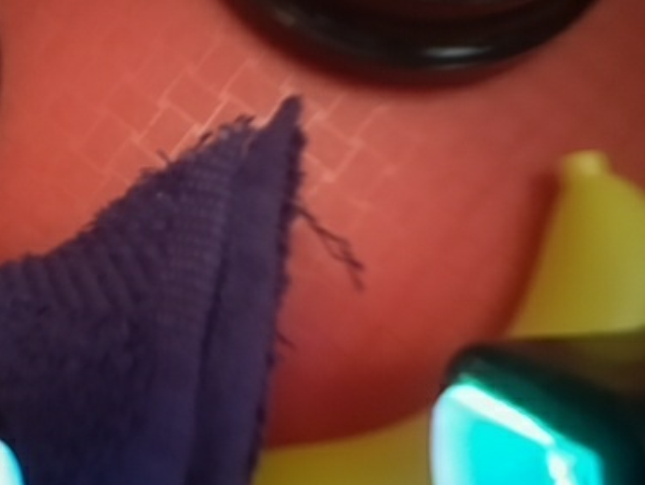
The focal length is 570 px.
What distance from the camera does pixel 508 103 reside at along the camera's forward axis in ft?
0.365

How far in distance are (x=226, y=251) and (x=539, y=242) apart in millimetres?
61

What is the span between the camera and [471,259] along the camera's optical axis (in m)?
0.108

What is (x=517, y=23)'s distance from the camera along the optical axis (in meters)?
0.098

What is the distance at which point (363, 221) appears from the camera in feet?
0.345

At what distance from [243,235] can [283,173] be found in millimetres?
12

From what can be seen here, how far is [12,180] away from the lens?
0.096 m

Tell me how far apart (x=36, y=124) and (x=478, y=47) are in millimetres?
80

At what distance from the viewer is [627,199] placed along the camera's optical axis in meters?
0.096

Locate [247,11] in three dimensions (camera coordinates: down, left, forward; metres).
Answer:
(-0.044, 0.014, 0.104)

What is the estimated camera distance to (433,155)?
4.26 inches

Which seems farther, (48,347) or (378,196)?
(378,196)

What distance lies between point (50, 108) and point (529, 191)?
9.1 cm

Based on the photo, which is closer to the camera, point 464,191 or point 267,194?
point 267,194

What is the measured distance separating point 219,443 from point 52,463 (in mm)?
25

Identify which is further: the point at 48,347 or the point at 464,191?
the point at 464,191

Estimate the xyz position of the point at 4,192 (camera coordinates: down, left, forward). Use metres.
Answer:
(-0.009, 0.058, 0.095)

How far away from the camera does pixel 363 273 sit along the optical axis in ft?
0.343

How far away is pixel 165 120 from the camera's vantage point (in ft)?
0.331

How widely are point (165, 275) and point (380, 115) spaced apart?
5.1 cm

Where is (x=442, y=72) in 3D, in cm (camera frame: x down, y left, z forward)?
(-3.0, -2.1, 10.1)
